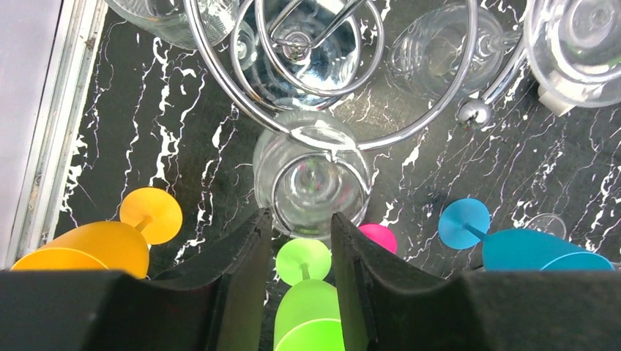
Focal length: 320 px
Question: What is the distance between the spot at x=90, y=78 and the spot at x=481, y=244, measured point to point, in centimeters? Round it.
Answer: About 54 centimeters, straight-line.

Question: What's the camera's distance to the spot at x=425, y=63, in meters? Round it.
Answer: Roughly 0.23 meters from the viewpoint.

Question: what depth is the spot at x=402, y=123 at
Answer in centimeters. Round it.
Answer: The spot at x=402, y=123 sits about 39 centimeters away.

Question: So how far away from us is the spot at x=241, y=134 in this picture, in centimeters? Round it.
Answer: The spot at x=241, y=134 sits about 38 centimeters away.

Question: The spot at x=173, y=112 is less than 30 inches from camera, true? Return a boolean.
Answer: True

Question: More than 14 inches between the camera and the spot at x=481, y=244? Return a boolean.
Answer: True

